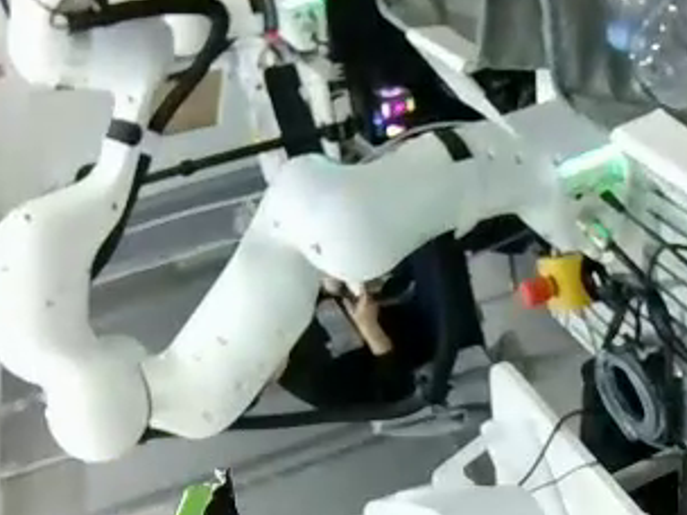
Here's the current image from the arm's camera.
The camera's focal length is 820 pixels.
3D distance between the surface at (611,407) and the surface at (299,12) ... 1.21 metres.
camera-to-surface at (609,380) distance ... 1.02 metres.
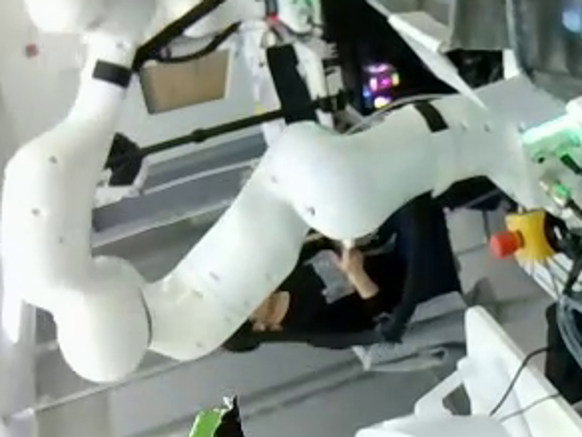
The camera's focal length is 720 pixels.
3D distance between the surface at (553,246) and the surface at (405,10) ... 0.43 metres.
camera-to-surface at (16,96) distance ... 5.02 metres.
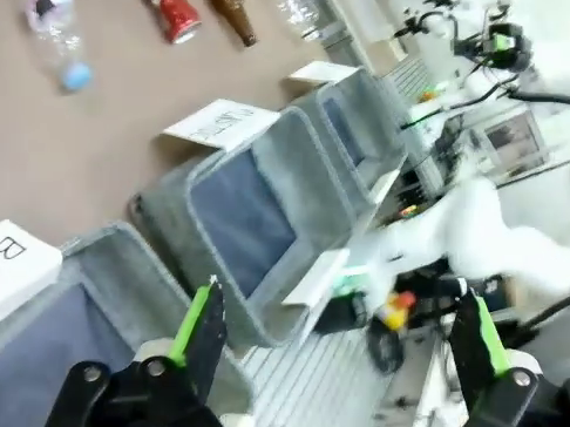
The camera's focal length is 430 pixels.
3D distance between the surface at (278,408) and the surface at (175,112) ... 0.55 metres.
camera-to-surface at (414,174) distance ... 2.06 metres.
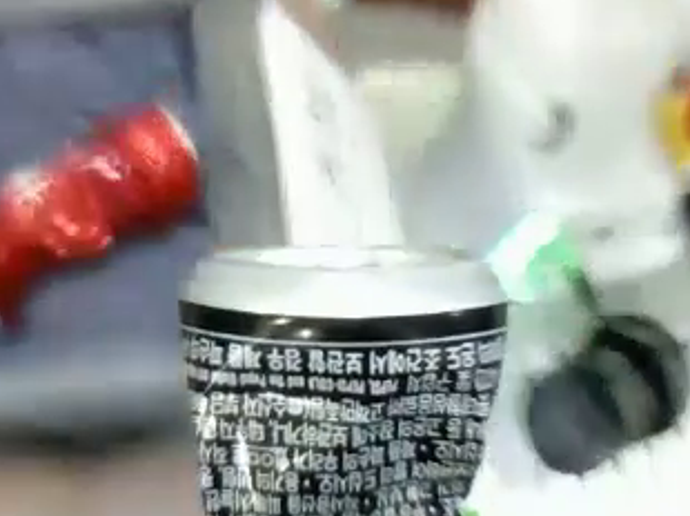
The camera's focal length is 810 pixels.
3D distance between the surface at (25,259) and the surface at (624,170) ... 0.39 metres.
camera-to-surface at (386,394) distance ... 0.11 metres.
